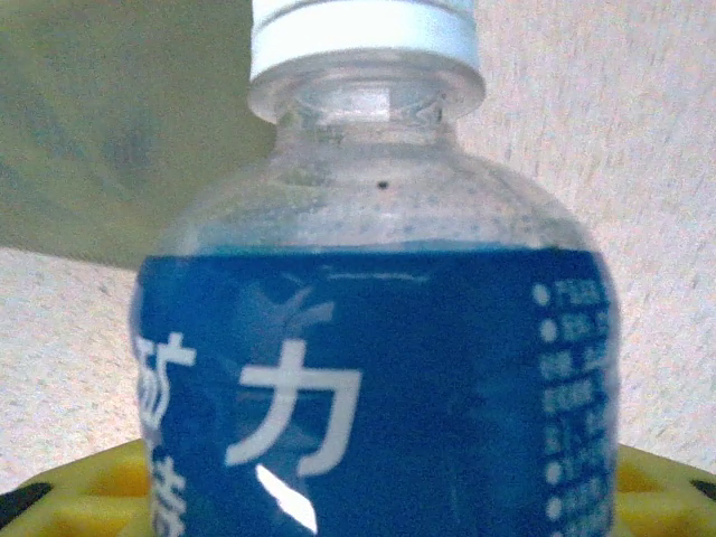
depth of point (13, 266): 376 mm.
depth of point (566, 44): 336 mm.
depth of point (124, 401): 334 mm.
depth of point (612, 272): 299 mm.
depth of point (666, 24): 327 mm.
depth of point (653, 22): 329 mm.
